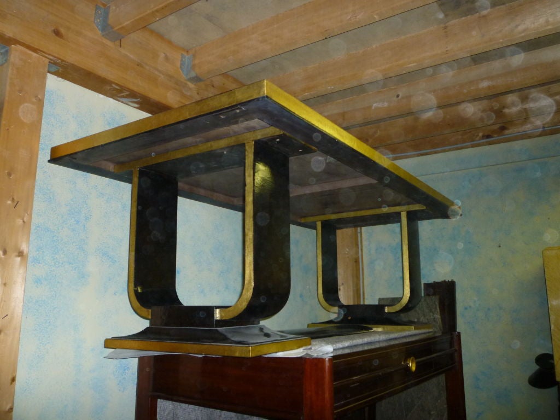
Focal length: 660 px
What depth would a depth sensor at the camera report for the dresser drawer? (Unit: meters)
2.84
